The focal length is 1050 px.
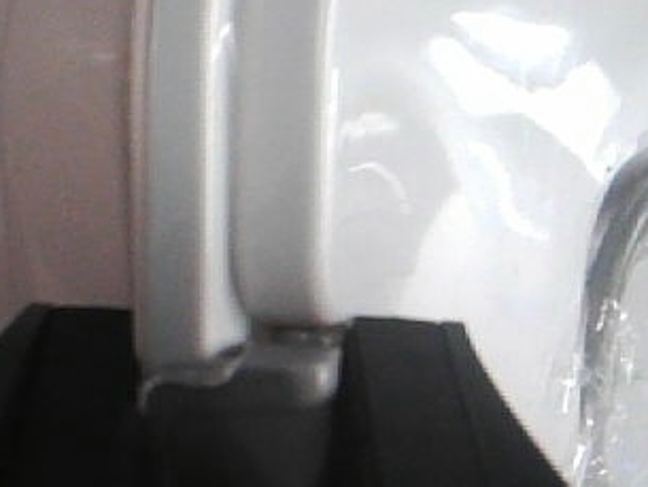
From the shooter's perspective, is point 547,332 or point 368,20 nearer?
point 368,20

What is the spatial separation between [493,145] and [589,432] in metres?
0.08

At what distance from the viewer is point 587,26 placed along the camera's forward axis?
167 mm

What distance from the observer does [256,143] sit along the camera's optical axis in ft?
0.38

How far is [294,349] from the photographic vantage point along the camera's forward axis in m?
0.12

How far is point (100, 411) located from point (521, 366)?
8.8 cm

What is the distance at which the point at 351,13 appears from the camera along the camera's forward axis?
0.12 m

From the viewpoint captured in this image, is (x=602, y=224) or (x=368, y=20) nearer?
(x=368, y=20)

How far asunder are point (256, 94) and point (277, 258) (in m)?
0.02

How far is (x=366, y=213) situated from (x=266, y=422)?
2.6cm

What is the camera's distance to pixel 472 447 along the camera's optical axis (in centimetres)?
9.4

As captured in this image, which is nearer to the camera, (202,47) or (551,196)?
(202,47)

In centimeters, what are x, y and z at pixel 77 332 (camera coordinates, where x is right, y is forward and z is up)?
(-2.6, 10.9, -0.9)

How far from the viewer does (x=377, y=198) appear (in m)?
0.12

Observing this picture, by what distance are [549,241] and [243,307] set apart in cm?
6.4

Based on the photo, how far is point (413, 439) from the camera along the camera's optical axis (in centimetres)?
9.4

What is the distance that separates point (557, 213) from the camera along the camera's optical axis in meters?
0.16

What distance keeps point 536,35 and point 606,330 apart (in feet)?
0.20

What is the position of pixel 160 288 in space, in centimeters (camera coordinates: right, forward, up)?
(-1.8, 11.2, -0.5)

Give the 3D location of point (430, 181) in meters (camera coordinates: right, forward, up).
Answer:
(0.013, 0.131, 0.008)

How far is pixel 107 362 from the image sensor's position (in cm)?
10.5
